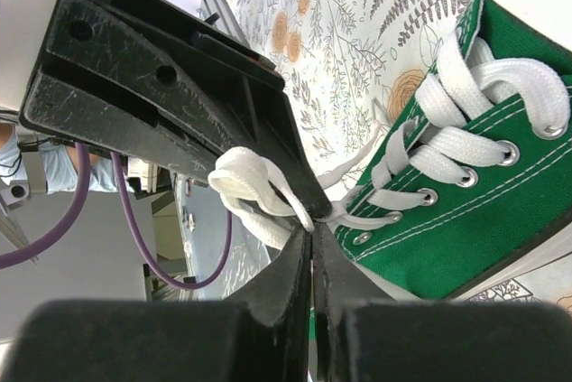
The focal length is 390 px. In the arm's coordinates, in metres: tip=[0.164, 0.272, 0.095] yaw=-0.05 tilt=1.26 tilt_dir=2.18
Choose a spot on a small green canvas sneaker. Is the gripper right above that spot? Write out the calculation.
Small green canvas sneaker: pixel (532, 150)
Going straight down, the gripper lands at: (383, 223)
Gap right in the picture ≈ 0.053 m
Gap up in the picture ≈ 0.028 m
Picture right, in the arm's axes = (cos(yaw), sin(yaw)) = (cos(-0.05), sin(-0.05)) = (0.999, -0.050)
Picture up, in the arm's axes = (-sin(yaw), cos(yaw)) = (0.050, 0.999)
Move = gap right × picture right + gap up × picture up = 0.053 × (0.999, -0.050) + 0.028 × (0.050, 0.999) = (0.054, 0.025) m
New position = tip + move = (0.164, 0.272) + (0.054, 0.025) = (0.218, 0.297) m
Distance to move = √(0.054² + 0.025²) = 0.060 m
Lined up (within 0.02 m)? 0.060 ≥ 0.02, so no
